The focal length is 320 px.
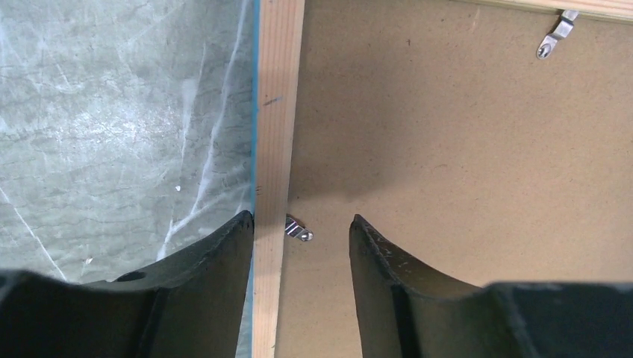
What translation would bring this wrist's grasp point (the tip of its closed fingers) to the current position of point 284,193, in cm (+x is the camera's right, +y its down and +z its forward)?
(-0.8, -1.2, -0.2)

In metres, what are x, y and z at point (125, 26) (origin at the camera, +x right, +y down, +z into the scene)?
(-0.066, -0.053, 0.110)

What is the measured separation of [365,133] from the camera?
0.149m

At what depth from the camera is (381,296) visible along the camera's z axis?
0.075m

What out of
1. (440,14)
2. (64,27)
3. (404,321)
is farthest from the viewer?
(440,14)

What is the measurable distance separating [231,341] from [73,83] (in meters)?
0.108

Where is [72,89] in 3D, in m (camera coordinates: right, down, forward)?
(-0.089, -0.034, 0.117)

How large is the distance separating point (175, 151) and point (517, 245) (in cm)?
21.9

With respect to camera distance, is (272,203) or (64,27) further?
(272,203)

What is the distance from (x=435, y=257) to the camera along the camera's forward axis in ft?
0.673

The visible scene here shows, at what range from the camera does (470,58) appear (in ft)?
0.456

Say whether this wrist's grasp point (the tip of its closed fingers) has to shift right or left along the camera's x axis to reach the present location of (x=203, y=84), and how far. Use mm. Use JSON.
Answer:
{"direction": "left", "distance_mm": 38}

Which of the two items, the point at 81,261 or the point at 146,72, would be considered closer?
the point at 146,72

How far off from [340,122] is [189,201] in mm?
80

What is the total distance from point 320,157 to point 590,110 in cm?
14.6

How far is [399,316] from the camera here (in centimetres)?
6.0

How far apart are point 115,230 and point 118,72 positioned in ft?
0.252

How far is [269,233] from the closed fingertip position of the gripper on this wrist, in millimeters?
20

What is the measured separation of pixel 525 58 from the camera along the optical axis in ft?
0.474

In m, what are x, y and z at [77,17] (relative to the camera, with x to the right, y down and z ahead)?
(-0.079, -0.054, 0.106)

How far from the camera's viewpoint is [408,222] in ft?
0.606

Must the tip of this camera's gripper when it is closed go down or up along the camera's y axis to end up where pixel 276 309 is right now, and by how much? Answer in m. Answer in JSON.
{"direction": "down", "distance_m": 0.059}

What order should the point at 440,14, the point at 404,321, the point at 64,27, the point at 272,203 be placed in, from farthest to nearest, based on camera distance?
the point at 272,203 → the point at 440,14 → the point at 64,27 → the point at 404,321

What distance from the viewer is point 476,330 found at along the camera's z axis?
3.9 cm

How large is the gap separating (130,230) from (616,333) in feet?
0.564

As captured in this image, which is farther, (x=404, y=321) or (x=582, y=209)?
(x=582, y=209)

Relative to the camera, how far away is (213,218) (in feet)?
0.531
